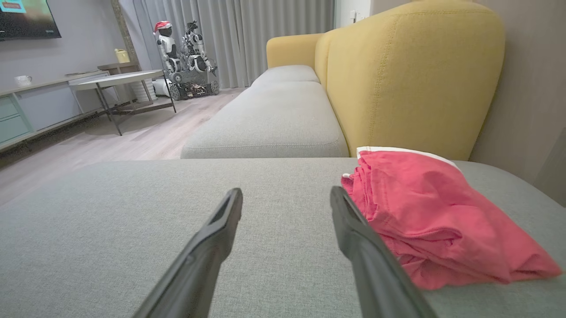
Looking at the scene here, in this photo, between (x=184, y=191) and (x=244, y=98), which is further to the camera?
(x=244, y=98)

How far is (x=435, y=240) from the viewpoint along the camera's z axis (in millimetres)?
204

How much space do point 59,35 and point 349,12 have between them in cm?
294.0

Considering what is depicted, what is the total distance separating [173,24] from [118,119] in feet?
6.131

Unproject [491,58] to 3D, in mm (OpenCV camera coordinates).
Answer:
(461, -261, 460)

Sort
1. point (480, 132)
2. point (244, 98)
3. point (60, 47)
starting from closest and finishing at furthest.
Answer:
point (480, 132)
point (244, 98)
point (60, 47)

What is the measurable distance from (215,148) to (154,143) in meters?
1.290

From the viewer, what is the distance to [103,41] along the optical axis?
8.540 ft

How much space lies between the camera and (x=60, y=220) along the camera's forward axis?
359mm

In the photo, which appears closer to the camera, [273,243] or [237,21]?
[273,243]

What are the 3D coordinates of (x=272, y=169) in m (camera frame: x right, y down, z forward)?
(-0.023, -0.014, 0.452)

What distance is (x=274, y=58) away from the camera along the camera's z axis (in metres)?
2.719

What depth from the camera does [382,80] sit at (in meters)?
0.519

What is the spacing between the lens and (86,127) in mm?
2251

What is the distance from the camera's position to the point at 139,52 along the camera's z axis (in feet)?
10.484

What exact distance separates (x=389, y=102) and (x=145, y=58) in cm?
410.1

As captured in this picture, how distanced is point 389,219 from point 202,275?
0.188 metres

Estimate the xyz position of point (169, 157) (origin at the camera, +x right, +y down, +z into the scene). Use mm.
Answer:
(-759, -125, 1450)

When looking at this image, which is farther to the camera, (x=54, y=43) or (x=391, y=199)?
(x=54, y=43)

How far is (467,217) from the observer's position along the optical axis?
23.7cm

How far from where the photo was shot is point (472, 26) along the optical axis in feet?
1.444

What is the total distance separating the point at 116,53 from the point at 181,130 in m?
1.707

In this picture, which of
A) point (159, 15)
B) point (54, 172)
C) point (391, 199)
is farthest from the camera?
point (159, 15)
